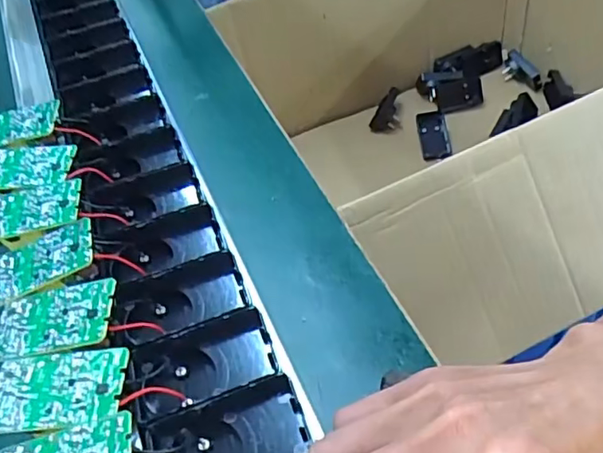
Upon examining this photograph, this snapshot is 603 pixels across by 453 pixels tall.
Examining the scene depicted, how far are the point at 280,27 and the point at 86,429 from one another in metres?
0.689

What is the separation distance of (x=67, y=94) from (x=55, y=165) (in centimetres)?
10.1

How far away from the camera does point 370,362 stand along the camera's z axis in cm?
36.0

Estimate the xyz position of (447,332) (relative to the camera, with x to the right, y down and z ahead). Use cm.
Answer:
(13.0, 9.5, 50.6)

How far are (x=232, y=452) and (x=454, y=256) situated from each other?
306mm

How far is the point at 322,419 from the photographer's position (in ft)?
1.090

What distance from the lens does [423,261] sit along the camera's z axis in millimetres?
505

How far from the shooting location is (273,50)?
0.853 m

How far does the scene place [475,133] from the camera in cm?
87.1

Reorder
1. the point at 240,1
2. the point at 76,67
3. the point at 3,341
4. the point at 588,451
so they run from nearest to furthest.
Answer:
1. the point at 588,451
2. the point at 3,341
3. the point at 76,67
4. the point at 240,1

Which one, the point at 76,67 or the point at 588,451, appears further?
the point at 76,67

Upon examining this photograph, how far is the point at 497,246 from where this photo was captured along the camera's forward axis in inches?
20.41

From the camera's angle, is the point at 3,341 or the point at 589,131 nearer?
the point at 3,341

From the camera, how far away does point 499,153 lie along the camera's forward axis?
511 mm

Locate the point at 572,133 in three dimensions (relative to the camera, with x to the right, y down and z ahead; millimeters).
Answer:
(252, -86, 521)

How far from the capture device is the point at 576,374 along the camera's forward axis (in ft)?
0.728

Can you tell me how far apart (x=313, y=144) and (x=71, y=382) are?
0.641 metres

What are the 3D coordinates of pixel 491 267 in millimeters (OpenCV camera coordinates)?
(174, 38, 518)

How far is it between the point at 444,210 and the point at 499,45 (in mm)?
604

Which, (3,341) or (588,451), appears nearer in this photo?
(588,451)

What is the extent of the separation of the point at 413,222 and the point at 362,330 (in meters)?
0.155

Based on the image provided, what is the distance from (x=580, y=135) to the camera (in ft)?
1.715

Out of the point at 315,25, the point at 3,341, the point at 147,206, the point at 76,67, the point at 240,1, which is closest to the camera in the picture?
the point at 3,341
